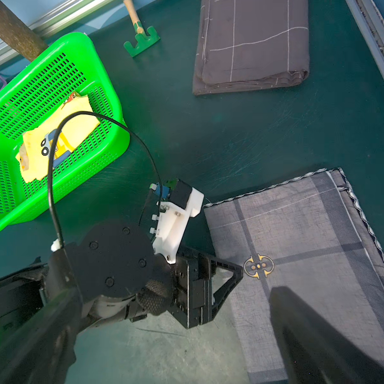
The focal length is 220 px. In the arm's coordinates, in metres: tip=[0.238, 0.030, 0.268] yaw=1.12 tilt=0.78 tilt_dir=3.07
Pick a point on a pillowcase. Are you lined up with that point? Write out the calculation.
Pillowcase: pixel (312, 249)
Where the gripper would land if it went straight down: (221, 268)
Gap right in the picture ≈ 0.116 m
Gap up in the picture ≈ 0.022 m
Picture right, in the arm's axes = (cos(yaw), sin(yaw)) = (cos(1.12), sin(1.12)) = (0.436, 0.900)
Picture up, in the arm's axes = (-sin(yaw), cos(yaw)) = (-0.900, 0.436)
Move = gap right × picture right + gap up × picture up = 0.116 × (0.436, 0.900) + 0.022 × (-0.900, 0.436) = (0.031, 0.114) m
Goal = tip + move = (0.238, 0.030) + (0.031, 0.114) = (0.269, 0.144) m
Distance to move = √(0.031² + 0.114²) = 0.118 m
Lined up (within 0.02 m)? 0.118 ≥ 0.02, so no
